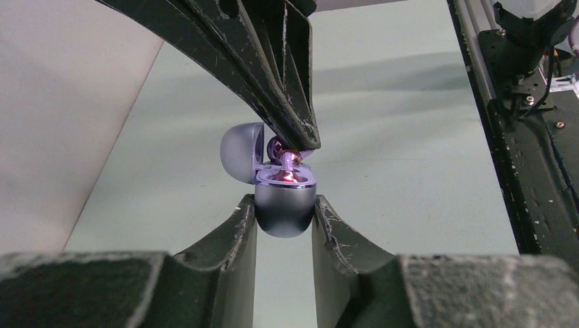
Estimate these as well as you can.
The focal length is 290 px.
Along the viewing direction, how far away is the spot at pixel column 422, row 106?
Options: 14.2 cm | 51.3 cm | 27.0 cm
51.3 cm
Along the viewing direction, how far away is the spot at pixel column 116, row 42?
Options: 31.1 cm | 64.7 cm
64.7 cm
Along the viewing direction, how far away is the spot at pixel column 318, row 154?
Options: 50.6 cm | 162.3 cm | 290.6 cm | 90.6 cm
50.6 cm
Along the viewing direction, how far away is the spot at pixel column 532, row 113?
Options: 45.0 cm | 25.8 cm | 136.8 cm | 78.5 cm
45.0 cm
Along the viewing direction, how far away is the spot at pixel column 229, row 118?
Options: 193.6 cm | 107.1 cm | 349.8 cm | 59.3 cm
59.3 cm
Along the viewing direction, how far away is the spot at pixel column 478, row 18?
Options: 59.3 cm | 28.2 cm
59.3 cm
